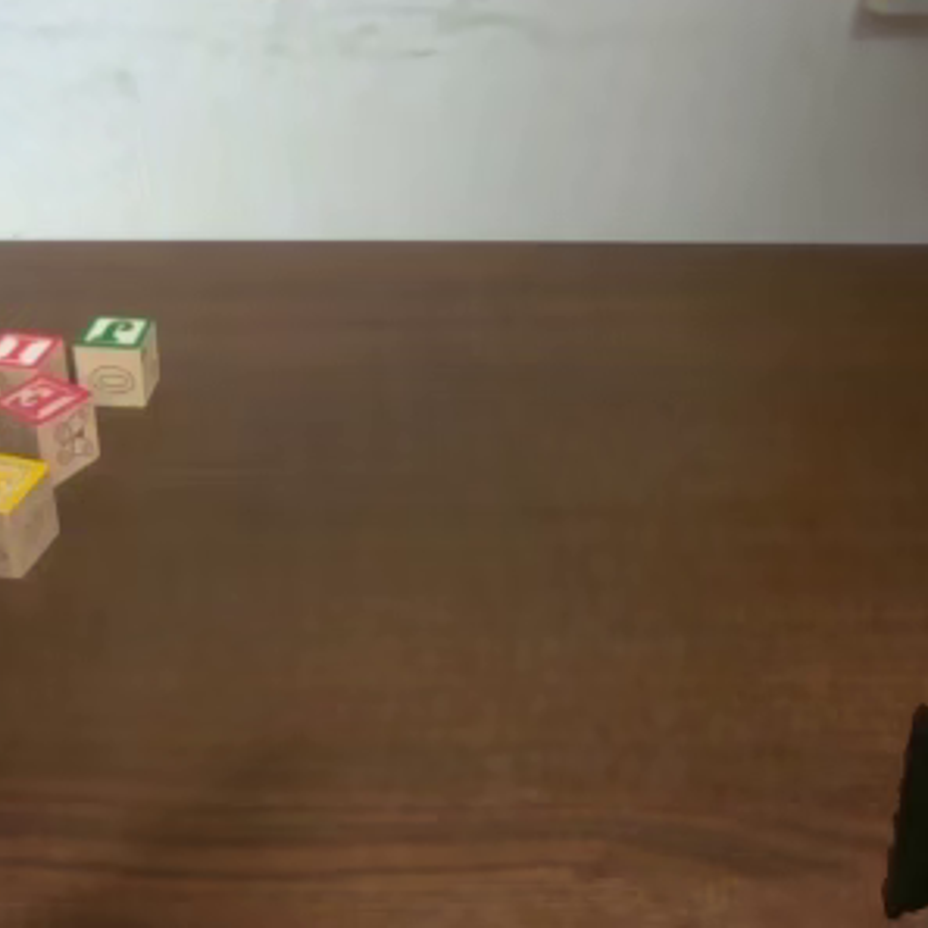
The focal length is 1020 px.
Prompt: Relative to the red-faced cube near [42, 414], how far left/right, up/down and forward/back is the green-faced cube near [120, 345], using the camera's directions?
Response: 2.0 cm right / 2.8 cm up / 5.1 cm forward.

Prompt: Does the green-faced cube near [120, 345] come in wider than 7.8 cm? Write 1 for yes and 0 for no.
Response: 0

